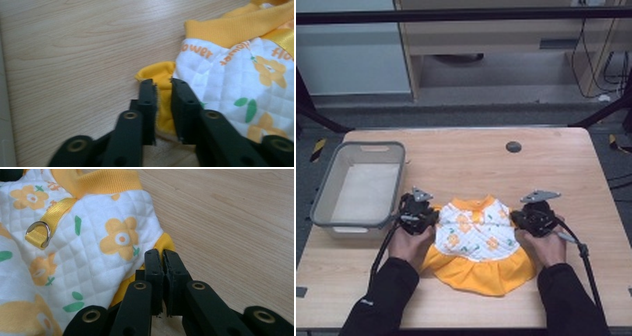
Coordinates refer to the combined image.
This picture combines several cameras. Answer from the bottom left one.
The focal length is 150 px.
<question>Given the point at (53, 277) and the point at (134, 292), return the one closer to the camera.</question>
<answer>The point at (134, 292).</answer>
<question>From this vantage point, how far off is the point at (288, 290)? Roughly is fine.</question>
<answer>Approx. 10 centimeters.</answer>
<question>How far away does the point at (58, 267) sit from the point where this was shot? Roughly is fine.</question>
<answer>Approx. 11 centimeters.</answer>
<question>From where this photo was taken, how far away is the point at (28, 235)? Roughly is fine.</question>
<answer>Approx. 11 centimeters.</answer>
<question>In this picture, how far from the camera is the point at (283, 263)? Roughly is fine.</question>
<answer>Approx. 11 centimeters.</answer>
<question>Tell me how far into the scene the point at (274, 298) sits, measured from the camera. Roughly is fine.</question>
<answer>Approx. 10 centimeters.</answer>
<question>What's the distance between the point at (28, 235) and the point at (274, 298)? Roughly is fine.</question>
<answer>Approx. 17 centimeters.</answer>
